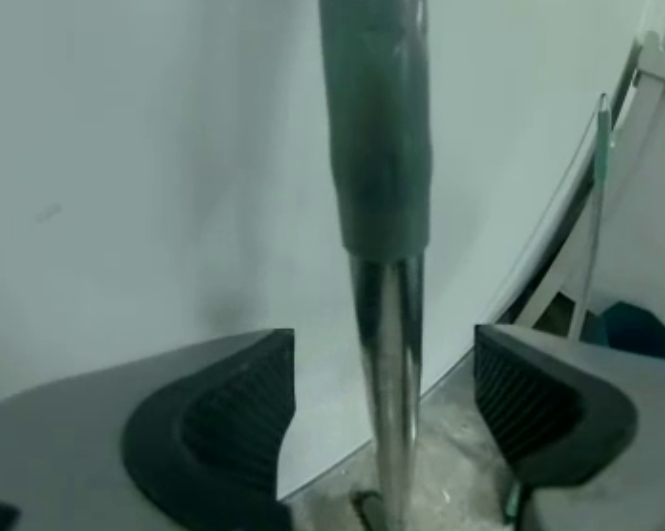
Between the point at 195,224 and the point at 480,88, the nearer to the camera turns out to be the point at 195,224.
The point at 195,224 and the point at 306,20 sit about 0.066m from each other.
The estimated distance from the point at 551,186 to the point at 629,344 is 0.578m.
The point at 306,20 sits 0.057m from the camera.
